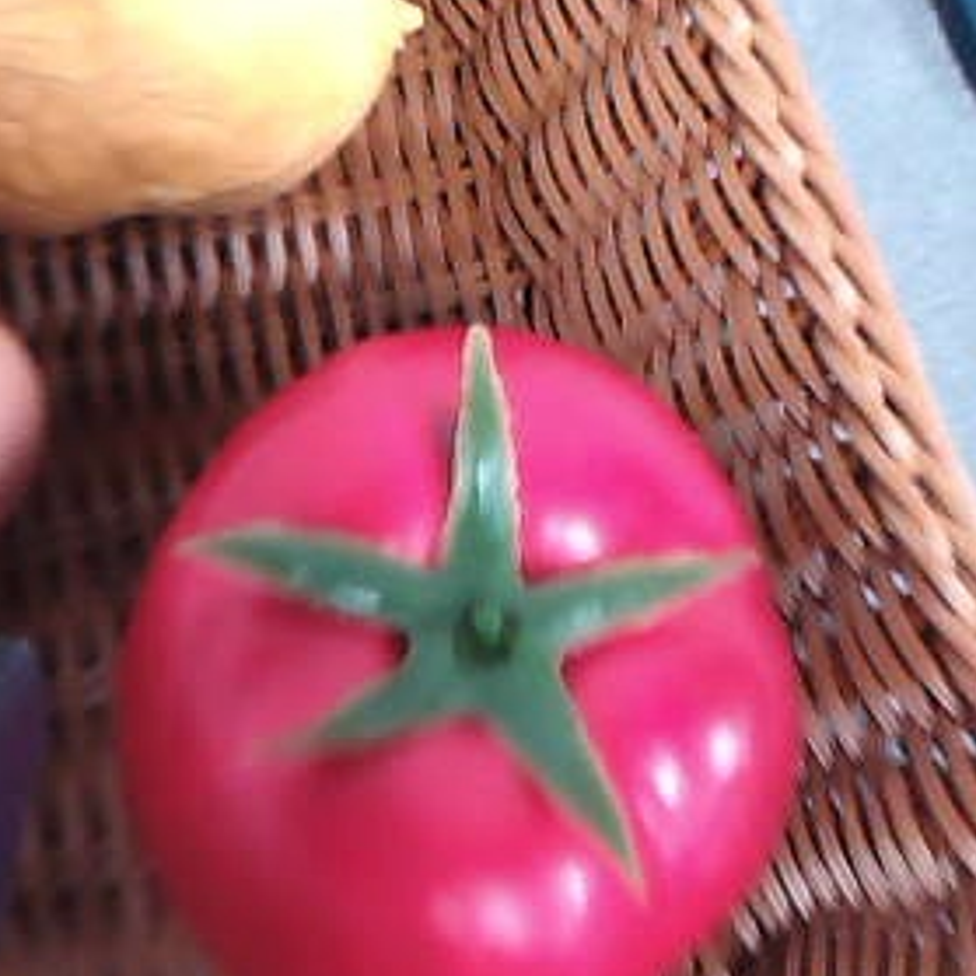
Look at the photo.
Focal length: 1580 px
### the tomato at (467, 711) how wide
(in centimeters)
7.6 centimeters

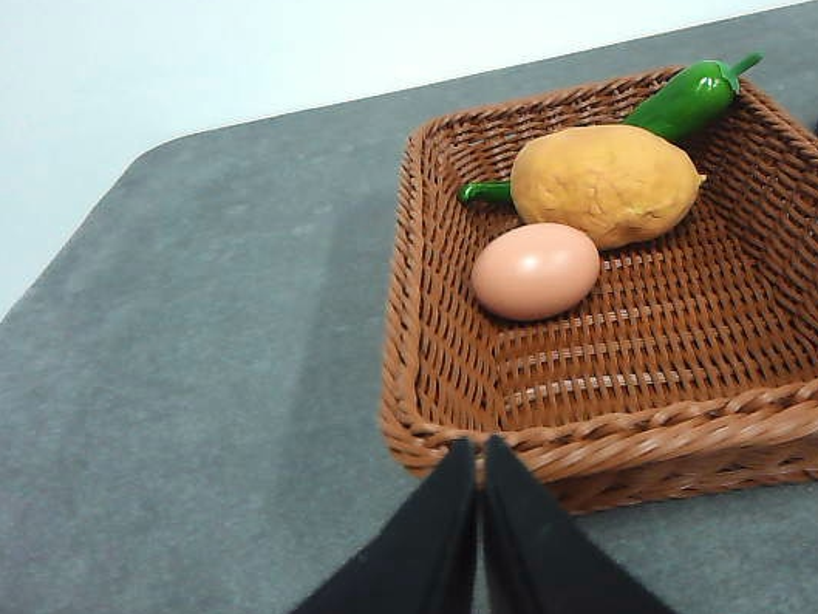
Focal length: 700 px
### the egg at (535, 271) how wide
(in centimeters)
5.9 centimeters

